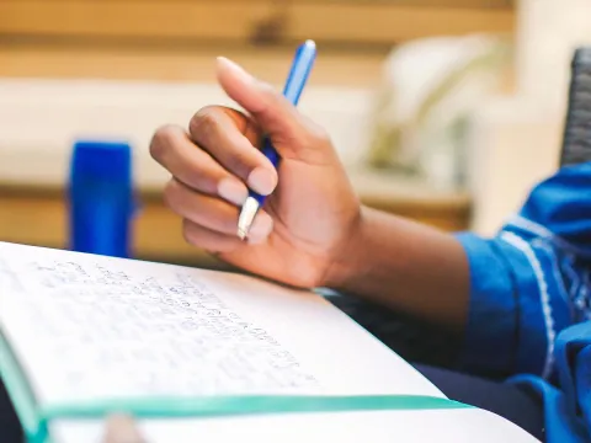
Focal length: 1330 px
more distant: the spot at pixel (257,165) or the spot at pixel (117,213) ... spot at pixel (117,213)
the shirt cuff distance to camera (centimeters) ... 92.9
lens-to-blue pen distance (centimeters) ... 87.0
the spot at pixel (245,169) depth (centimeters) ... 82.0
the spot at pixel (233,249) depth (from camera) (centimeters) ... 87.7
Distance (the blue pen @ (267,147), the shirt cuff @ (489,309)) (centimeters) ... 19.8
